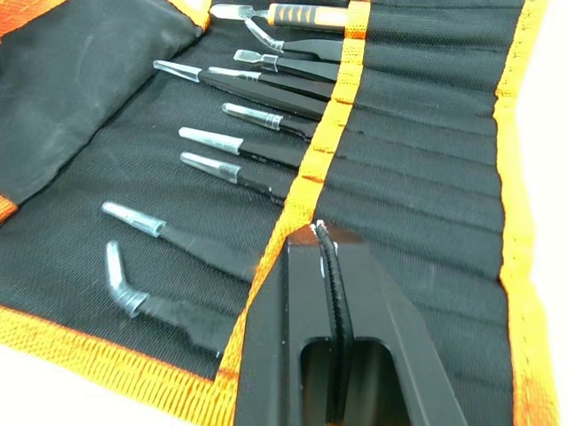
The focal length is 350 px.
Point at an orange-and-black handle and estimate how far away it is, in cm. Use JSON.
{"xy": [290, 15], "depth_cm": 16.1}
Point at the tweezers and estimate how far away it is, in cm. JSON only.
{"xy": [272, 97], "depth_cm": 14.0}
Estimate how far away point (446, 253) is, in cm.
9.9
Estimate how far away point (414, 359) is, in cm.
5.5
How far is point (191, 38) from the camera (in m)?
0.170
